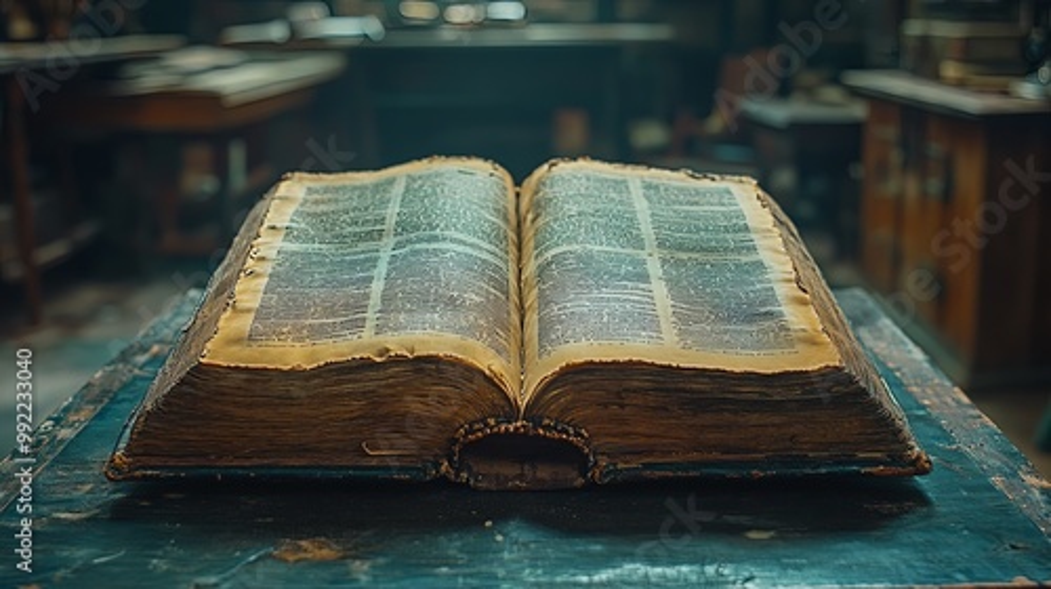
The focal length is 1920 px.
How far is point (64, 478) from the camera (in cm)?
122.3
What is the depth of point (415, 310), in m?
1.215
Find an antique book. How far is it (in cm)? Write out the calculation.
Location: (518, 335)
Endpoints: (177, 341), (852, 335)
Size in pixels = sqrt((852 - 177)**2 + (341 - 335)**2) = 675 px
True size ~ 42.0 cm
Depth = focal length * true size / size in pixels = 1920 * 42.0 / 675 = 119.5 cm
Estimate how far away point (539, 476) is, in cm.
118.8
